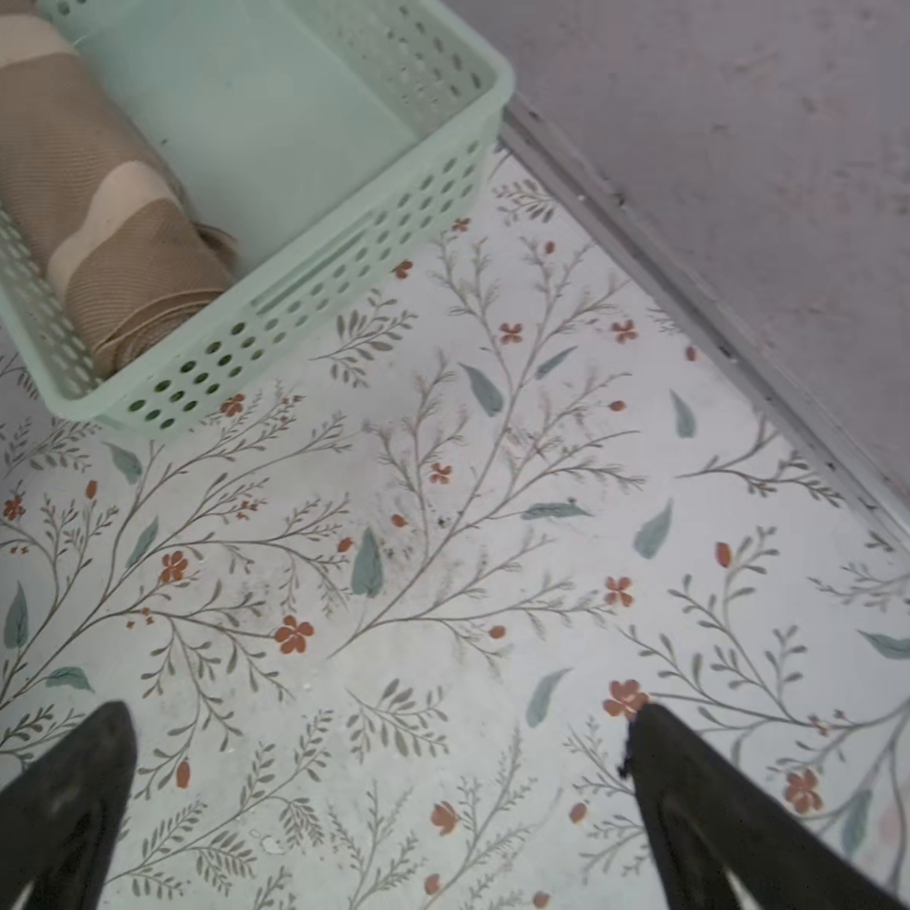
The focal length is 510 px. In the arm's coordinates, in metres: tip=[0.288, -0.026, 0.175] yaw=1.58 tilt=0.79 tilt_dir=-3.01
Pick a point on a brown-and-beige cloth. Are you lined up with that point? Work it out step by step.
Brown-and-beige cloth: pixel (134, 267)
Where the gripper would land if lowered straight down: (428, 670)
Offset right in the image: about -0.131 m
Offset up in the image: about 0.169 m
Image right, in the arm's axes = (cos(yaw), sin(yaw)) = (cos(1.58), sin(1.58)) = (-0.009, 1.000)
Image up, in the arm's axes = (-sin(yaw), cos(yaw)) = (-1.000, -0.009)
Move = offset right * image right + offset up * image up = -0.131 * (-0.009, 1.000) + 0.169 * (-1.000, -0.009) = (-0.168, -0.133) m
New position = tip + move = (0.288, -0.026) + (-0.168, -0.133) = (0.120, -0.159) m
Distance to move = sqrt((-0.168)^2 + (-0.133)^2) = 0.214 m
Lined up (within 0.02 m)? 0.214 >= 0.02, so no
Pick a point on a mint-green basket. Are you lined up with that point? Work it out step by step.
Mint-green basket: pixel (316, 111)
Where the gripper would land if lowered straight down: (428, 670)
Offset right in the image: about -0.069 m
Offset up in the image: about 0.333 m
Image right, in the arm's axes = (cos(yaw), sin(yaw)) = (cos(1.58), sin(1.58)) = (-0.009, 1.000)
Image up, in the arm's axes = (-sin(yaw), cos(yaw)) = (-1.000, -0.009)
Move = offset right * image right + offset up * image up = -0.069 * (-0.009, 1.000) + 0.333 * (-1.000, -0.009) = (-0.332, -0.072) m
New position = tip + move = (0.288, -0.026) + (-0.332, -0.072) = (-0.044, -0.098) m
Distance to move = sqrt((-0.332)^2 + (-0.072)^2) = 0.340 m
Lined up (within 0.02 m)? 0.340 >= 0.02, so no
